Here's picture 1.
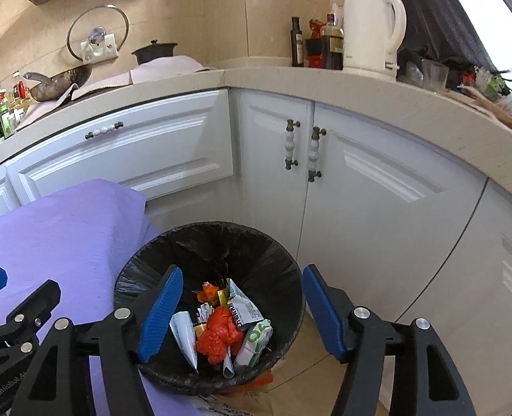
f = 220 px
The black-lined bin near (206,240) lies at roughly 39.0 cm from the camera.
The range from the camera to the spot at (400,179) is 29.0 cm.
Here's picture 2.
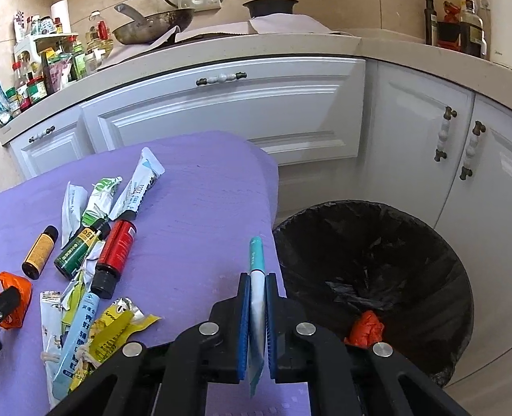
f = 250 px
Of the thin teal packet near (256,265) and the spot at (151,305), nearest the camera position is the thin teal packet near (256,265).
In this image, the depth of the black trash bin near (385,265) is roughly 33.4 cm.
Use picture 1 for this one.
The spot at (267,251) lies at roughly 34.7 cm from the camera.
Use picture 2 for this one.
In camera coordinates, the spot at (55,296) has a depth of 13.1 cm.
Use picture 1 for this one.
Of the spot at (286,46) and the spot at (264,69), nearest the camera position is the spot at (264,69).
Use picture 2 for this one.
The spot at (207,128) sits 60.7 cm from the camera.
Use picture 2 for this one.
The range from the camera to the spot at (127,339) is 12.9 cm.
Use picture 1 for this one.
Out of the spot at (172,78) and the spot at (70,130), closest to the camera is the spot at (70,130).
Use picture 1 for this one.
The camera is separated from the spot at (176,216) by 84.0 cm.
